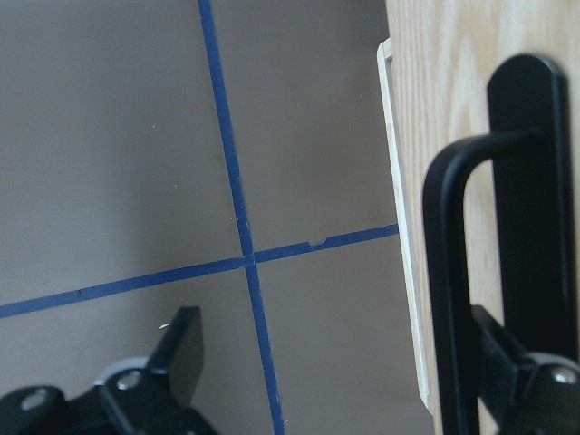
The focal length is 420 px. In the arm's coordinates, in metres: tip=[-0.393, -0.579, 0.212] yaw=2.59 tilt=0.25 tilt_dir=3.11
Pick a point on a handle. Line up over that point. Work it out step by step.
Handle: pixel (449, 300)
Going straight down, the gripper lands at: (262, 242)
Offset right in the image ≈ 0.026 m
Offset up in the image ≈ 0.016 m (measured in the arm's xy plane; from this camera angle, the point appears below the landing spot)
Image right, in the arm's axes = (cos(yaw), sin(yaw)) = (cos(2.59), sin(2.59)) = (-0.852, 0.524)
Image up, in the arm's axes = (-sin(yaw), cos(yaw)) = (-0.524, -0.852)
Move = offset right * image right + offset up * image up = 0.026 * (-0.852, 0.524) + 0.016 * (-0.524, -0.852) = (-0.031, 0.000) m
Goal = tip + move = (-0.393, -0.579) + (-0.031, 0.000) = (-0.424, -0.579) m
Length of the move = sqrt((-0.031)^2 + 0.000^2) = 0.031 m
Lined up before the move (within 0.02 m)? 0.031 >= 0.02, so no
